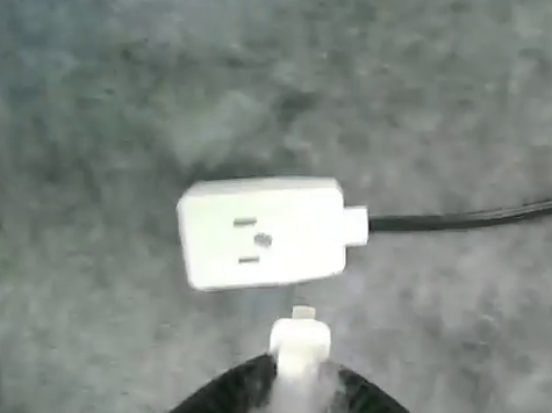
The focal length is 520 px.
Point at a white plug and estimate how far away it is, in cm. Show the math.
Location: (281, 230)
Opposite edges: (181, 237), (368, 224)
Size in the image = √((368 − 181)² + (237 − 224)²) = 187 px
Real size ≈ 5.5 cm
Distance = focal length × real size ÷ size in the image = 520 × 5.5 ÷ 187 = 15.3 cm
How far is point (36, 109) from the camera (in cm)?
16.0
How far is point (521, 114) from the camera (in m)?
0.155
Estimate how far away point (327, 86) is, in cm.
15.3
